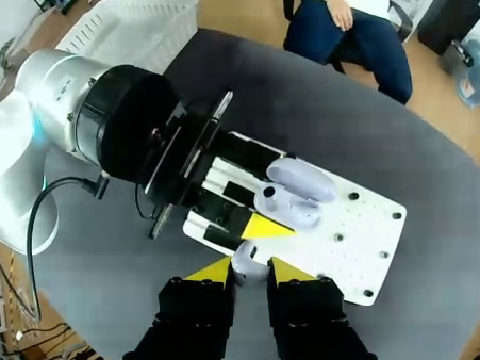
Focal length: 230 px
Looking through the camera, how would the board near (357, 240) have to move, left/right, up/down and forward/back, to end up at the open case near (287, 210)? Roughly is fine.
12cm to the left, then 6cm up, then 14cm back.
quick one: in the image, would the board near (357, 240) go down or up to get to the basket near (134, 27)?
Up.
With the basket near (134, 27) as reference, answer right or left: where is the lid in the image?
Right.
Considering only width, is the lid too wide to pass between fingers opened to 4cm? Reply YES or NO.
NO.
